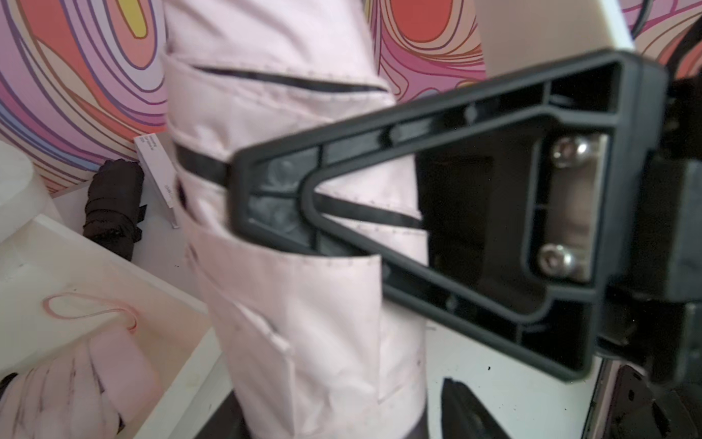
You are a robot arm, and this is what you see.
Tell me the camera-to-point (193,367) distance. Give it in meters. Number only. 0.181
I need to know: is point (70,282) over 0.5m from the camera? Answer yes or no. No.
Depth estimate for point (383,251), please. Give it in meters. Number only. 0.068
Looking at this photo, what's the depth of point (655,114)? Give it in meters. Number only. 0.077
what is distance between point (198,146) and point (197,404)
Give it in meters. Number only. 0.163
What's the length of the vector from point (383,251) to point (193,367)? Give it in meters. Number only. 0.159
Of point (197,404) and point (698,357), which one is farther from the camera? point (197,404)
